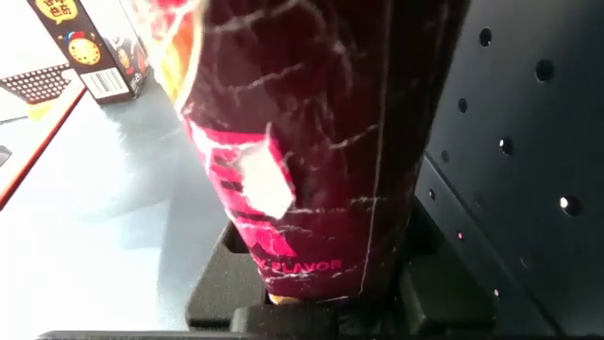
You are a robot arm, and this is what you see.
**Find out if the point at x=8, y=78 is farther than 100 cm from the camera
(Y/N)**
N

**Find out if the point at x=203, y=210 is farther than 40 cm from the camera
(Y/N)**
N

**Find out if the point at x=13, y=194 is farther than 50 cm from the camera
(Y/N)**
N

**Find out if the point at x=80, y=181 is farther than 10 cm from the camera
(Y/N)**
Y

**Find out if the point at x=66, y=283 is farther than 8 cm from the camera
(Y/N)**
Y

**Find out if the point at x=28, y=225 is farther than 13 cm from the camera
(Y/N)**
Y

